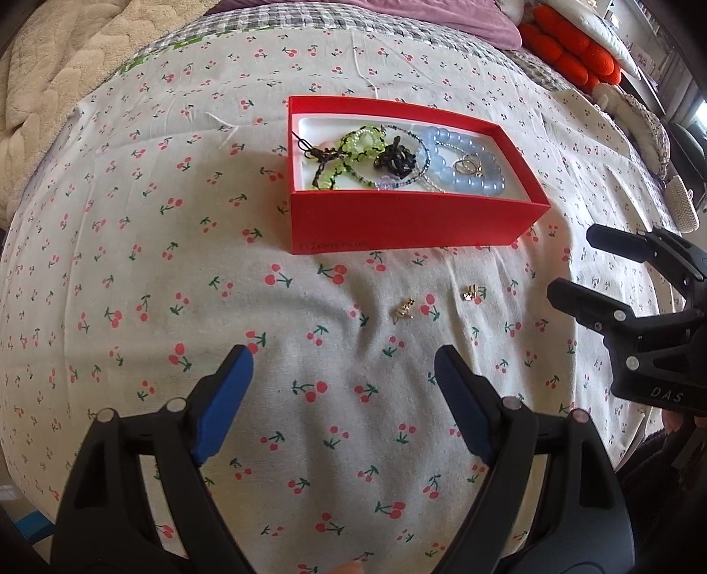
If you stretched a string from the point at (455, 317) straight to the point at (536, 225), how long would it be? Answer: I'd say 13.3 cm.
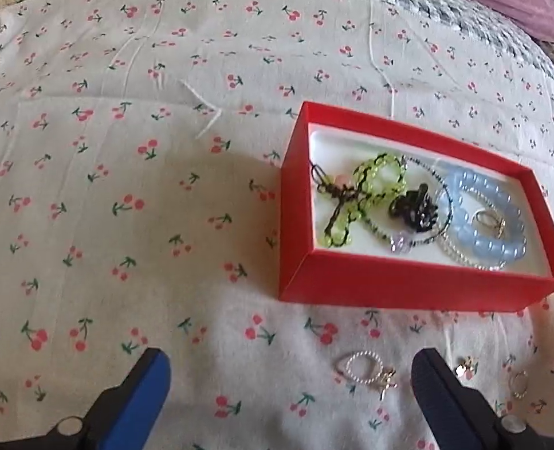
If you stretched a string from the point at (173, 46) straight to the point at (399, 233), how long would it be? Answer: I'd say 21.5 cm.
